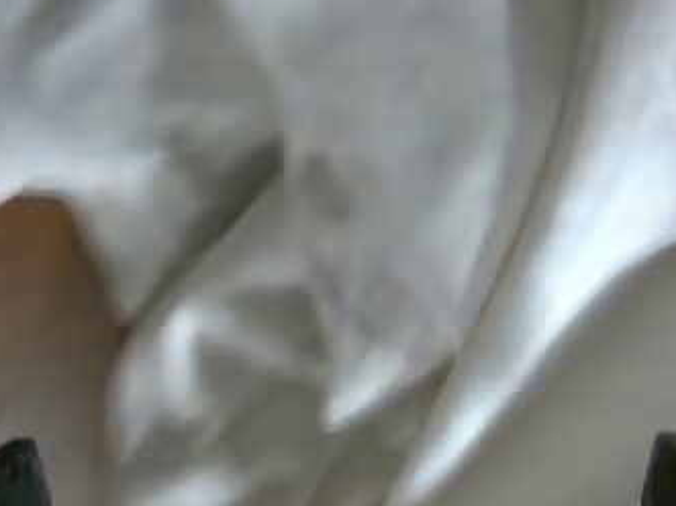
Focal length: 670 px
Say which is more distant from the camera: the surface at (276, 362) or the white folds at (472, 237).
surface at (276, 362)

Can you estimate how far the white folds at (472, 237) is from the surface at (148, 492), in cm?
8.5

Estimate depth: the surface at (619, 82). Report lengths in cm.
8.6

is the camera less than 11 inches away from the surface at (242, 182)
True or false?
True.

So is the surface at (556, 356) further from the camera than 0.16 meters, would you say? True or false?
False.

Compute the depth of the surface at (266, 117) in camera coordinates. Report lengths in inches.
5.3

